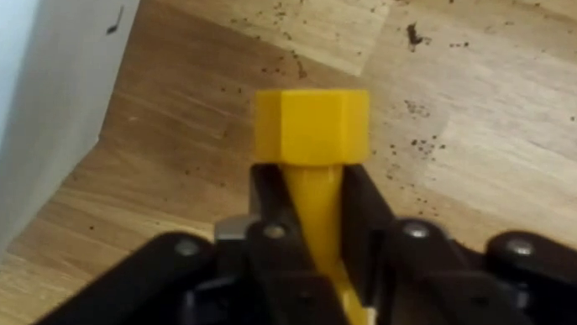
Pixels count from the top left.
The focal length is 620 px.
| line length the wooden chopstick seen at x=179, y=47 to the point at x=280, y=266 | no wooden chopstick in this image |
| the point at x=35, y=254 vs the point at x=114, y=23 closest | the point at x=114, y=23 |
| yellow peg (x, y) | x=311, y=126 |
